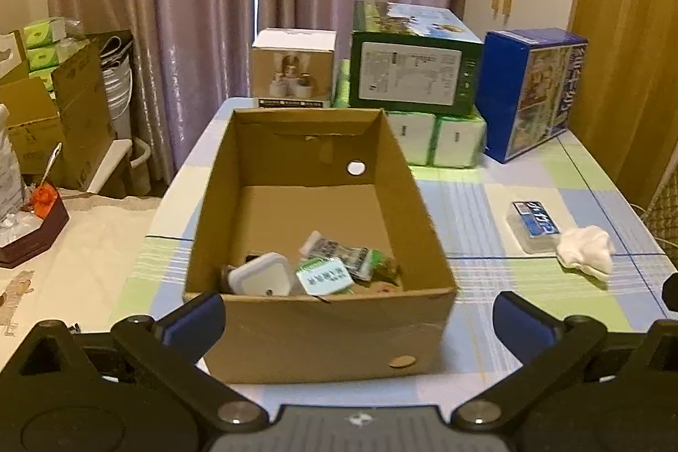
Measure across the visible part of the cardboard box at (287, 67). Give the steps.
Real size ≈ 13.4 cm
Edges: (251, 67), (334, 68)
Apparent size = √((334 - 251)² + (68 - 67)²) = 83 px
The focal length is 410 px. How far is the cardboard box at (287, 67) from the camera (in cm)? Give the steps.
Distance from the camera = focal length × real size / apparent size = 410 × 13.4 / 83 = 66.2 cm
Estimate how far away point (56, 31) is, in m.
1.02
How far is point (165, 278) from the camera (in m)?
0.45
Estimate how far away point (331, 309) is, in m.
0.29
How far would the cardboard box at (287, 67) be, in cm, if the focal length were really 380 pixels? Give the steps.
Distance from the camera = focal length × real size / apparent size = 380 × 13.4 / 83 = 61.3 cm
